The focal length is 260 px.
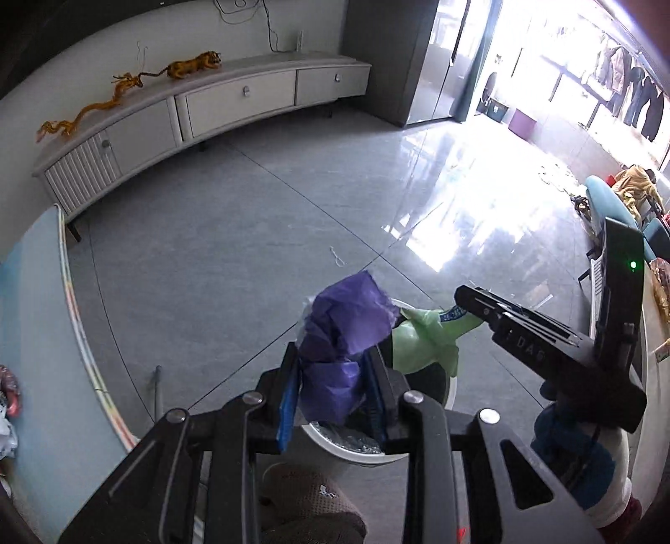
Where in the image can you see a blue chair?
[607, 201]

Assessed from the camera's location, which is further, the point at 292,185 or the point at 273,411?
the point at 292,185

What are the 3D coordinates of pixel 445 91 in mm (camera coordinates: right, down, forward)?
(828, -1388, 1346)

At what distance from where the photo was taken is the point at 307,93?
42.50 inches

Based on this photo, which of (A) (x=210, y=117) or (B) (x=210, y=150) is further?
(B) (x=210, y=150)

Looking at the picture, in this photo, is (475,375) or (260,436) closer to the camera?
(260,436)

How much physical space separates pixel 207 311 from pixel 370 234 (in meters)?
0.56

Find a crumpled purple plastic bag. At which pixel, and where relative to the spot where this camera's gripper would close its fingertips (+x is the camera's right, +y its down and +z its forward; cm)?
(344, 331), offset (0.5, -1.4, -2.5)

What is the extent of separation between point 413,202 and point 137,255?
105.7cm

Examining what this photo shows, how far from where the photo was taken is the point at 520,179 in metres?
1.39

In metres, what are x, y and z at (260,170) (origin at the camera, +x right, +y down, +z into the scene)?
(-0.297, -0.463, 0.973)

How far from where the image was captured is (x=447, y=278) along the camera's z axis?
0.79 meters

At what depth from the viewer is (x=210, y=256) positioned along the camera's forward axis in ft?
2.35

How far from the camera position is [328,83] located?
1109 millimetres

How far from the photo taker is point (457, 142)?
148.0 centimetres

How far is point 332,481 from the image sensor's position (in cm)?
42.8

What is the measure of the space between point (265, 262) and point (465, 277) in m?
0.66

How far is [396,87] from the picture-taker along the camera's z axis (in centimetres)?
120.1

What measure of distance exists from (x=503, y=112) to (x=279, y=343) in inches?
140.54

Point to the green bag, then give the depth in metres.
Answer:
(423, 339), 0.203 metres
